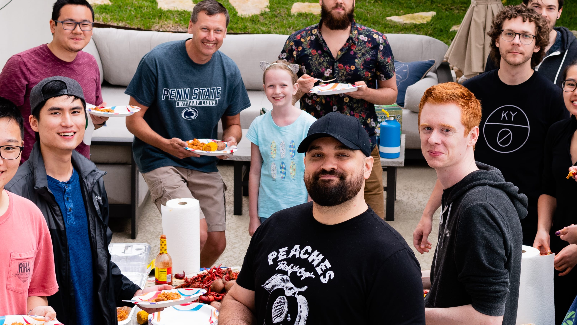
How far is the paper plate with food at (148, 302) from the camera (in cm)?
314.1
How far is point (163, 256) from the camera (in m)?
3.408
